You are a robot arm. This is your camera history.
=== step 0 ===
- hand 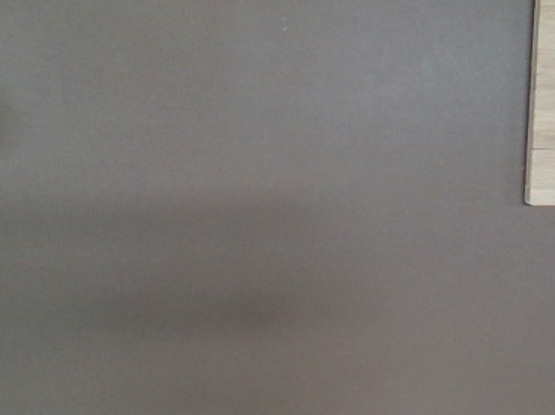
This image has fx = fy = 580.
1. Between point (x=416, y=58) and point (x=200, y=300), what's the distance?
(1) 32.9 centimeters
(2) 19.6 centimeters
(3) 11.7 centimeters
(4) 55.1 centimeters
(1) 32.9 centimeters
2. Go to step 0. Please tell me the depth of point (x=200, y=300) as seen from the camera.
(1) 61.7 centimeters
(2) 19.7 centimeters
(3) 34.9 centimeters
(1) 61.7 centimeters
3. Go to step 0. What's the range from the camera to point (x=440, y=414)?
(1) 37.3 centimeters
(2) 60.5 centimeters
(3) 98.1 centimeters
(2) 60.5 centimeters
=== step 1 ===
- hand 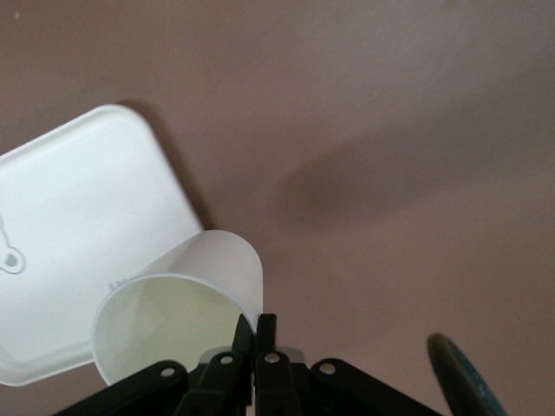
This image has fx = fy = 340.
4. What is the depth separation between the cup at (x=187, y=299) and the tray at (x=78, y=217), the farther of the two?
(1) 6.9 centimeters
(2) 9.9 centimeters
(2) 9.9 centimeters
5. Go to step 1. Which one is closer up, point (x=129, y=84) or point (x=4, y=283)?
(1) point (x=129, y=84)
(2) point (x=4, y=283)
(1) point (x=129, y=84)
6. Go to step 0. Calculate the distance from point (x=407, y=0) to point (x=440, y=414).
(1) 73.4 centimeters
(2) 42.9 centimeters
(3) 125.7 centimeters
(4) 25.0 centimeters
(2) 42.9 centimeters
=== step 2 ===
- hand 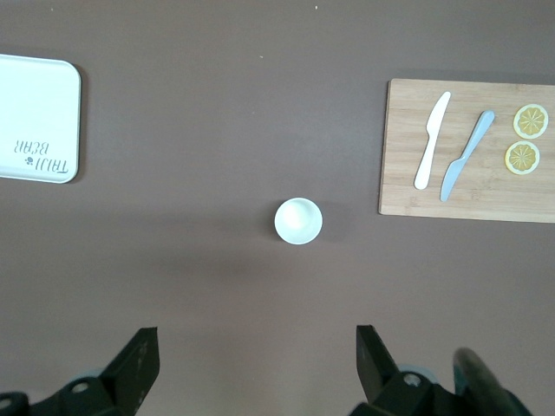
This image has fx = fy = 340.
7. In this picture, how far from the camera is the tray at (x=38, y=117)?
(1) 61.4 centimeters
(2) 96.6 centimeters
(1) 61.4 centimeters
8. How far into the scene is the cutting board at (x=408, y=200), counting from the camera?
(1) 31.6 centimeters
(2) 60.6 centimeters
(2) 60.6 centimeters
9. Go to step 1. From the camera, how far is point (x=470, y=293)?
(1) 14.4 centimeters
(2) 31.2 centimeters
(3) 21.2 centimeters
(2) 31.2 centimeters
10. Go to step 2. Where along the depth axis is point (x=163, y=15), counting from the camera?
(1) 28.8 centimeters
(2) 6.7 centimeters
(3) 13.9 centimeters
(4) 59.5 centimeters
(4) 59.5 centimeters
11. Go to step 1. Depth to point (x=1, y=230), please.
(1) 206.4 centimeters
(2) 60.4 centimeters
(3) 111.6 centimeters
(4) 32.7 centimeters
(4) 32.7 centimeters
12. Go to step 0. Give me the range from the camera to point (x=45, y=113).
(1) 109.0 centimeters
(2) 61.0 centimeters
(2) 61.0 centimeters
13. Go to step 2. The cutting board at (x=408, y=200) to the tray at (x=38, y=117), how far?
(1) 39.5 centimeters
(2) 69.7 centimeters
(2) 69.7 centimeters
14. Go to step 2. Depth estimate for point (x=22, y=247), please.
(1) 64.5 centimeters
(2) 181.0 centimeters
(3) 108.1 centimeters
(1) 64.5 centimeters
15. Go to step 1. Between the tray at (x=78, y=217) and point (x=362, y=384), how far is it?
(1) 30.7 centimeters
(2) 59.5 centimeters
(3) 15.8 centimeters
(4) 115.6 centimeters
(1) 30.7 centimeters
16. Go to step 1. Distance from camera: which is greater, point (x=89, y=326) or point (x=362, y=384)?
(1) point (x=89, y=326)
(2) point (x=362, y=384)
(1) point (x=89, y=326)
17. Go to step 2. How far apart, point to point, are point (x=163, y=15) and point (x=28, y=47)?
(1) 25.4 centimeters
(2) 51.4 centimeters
(1) 25.4 centimeters
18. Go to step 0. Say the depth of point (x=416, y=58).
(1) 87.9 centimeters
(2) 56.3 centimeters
(2) 56.3 centimeters
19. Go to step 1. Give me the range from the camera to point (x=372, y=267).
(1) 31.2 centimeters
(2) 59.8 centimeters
(1) 31.2 centimeters
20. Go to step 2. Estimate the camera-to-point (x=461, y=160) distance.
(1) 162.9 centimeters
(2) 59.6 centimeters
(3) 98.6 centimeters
(2) 59.6 centimeters
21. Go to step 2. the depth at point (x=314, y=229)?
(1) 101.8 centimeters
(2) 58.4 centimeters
(2) 58.4 centimeters
